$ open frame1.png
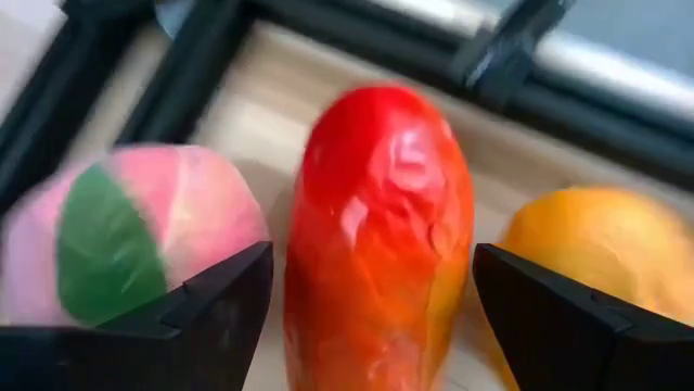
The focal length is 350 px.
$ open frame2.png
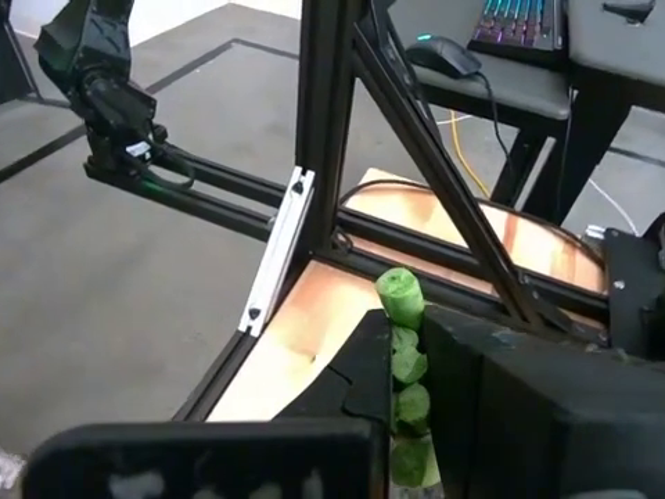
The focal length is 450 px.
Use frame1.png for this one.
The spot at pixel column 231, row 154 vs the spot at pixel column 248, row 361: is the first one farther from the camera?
yes
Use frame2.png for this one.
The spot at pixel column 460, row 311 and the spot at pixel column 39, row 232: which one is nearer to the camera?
the spot at pixel column 460, row 311
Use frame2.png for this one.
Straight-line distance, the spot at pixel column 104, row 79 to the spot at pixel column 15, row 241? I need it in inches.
They're about 56.0in apart.
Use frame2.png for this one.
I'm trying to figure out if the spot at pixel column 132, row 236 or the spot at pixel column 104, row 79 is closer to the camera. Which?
That would be the spot at pixel column 104, row 79.
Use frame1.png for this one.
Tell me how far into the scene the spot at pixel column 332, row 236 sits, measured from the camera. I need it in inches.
Close to 4.0in.
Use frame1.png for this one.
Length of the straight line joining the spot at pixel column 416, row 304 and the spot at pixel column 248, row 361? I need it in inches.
About 1.8in, straight-line.
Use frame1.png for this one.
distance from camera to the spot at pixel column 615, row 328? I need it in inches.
Approximately 2.3in.
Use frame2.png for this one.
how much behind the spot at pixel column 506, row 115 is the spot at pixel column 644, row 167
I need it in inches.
Around 64.8in, I think.
